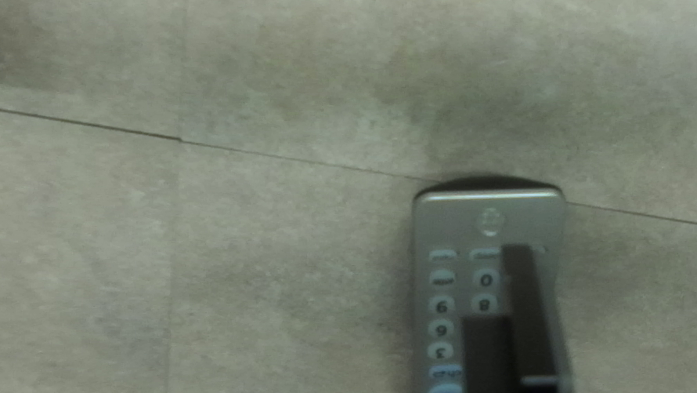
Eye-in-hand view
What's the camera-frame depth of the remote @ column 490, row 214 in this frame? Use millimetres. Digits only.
263
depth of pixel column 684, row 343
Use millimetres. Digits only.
331
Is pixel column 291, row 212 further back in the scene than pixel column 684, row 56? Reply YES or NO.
YES
